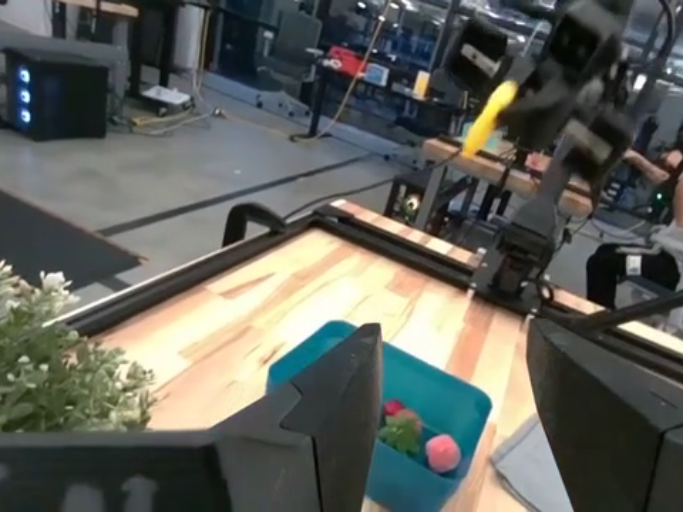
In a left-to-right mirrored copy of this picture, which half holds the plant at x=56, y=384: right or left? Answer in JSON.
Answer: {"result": "right"}
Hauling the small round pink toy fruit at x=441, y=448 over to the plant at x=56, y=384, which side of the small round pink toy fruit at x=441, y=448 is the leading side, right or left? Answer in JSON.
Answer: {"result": "left"}
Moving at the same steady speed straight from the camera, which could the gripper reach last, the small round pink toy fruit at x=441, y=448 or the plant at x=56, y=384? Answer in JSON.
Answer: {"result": "the small round pink toy fruit"}
